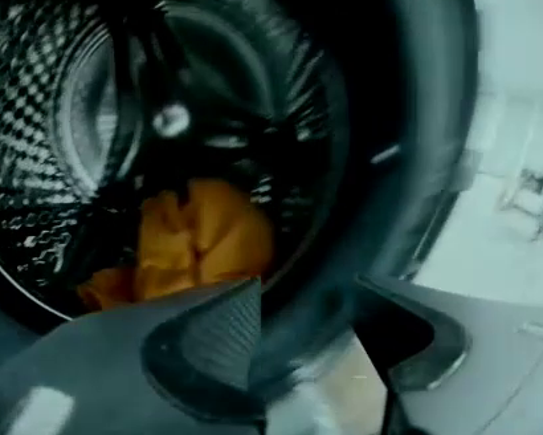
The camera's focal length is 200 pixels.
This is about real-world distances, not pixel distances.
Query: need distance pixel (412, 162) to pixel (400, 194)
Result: 2.7 cm
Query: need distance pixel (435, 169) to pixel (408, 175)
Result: 3.7 cm
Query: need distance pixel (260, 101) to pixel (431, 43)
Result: 45.7 cm
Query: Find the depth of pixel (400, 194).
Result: 13.1 cm
